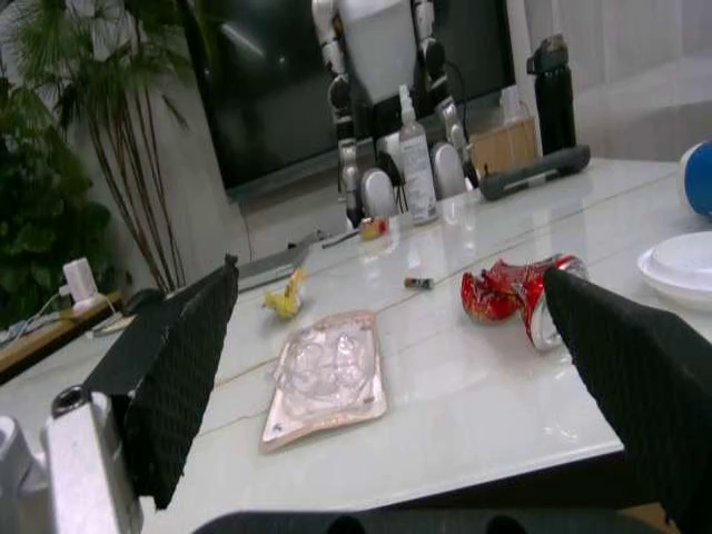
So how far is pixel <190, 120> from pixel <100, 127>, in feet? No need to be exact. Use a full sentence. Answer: Measured point to point, pixel <190, 120> and pixel <100, 127> are 2 feet apart.
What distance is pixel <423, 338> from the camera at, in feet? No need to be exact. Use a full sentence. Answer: The estimated depth of pixel <423, 338> from the camera is 1 foot.
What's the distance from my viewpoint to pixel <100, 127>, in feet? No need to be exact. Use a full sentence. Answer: The distance between the camera and pixel <100, 127> comes out to 8 feet.
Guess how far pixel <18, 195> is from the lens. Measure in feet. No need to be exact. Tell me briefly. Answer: The depth at pixel <18, 195> is 7 feet.
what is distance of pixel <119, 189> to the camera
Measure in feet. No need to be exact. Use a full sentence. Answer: From where the picture was taken, pixel <119, 189> is about 8 feet away.
